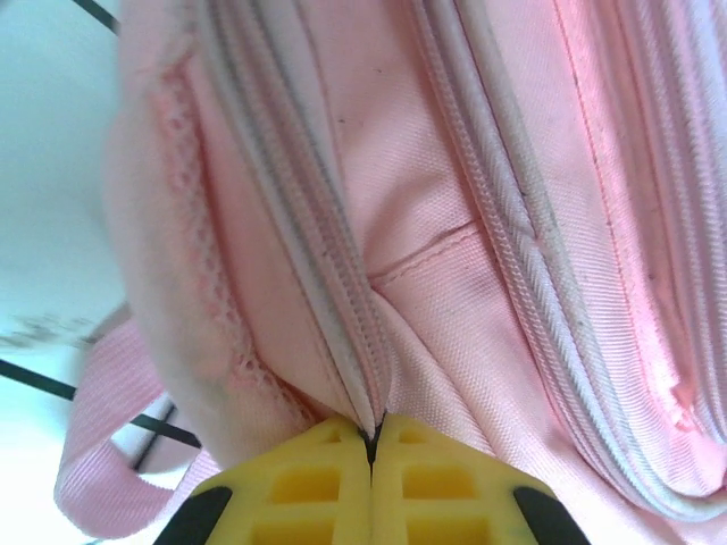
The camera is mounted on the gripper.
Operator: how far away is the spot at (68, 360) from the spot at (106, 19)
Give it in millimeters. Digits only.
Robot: 102
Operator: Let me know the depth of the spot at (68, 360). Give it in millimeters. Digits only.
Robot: 132
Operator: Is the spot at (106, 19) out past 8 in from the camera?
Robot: no
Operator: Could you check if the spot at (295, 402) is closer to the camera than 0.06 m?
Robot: no
